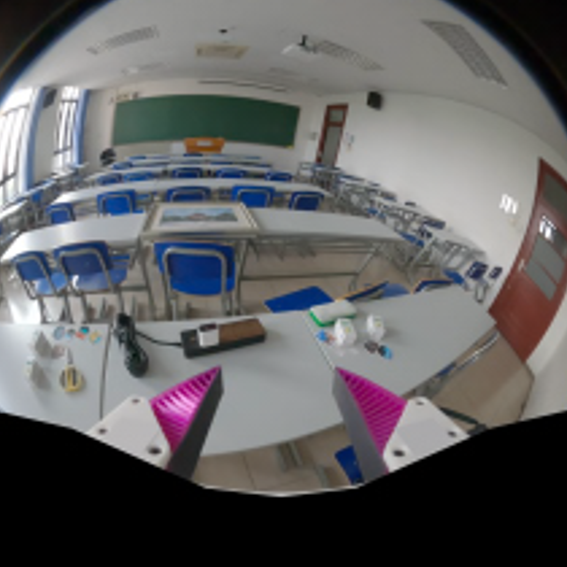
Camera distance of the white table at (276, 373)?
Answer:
Estimated at 0.562 m.
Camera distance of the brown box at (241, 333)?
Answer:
Estimated at 0.610 m.
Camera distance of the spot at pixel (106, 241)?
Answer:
Estimated at 0.901 m.
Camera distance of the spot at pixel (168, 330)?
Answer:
Estimated at 0.598 m.
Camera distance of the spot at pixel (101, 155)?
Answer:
Estimated at 3.975 m.
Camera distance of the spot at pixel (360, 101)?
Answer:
Estimated at 4.275 m.
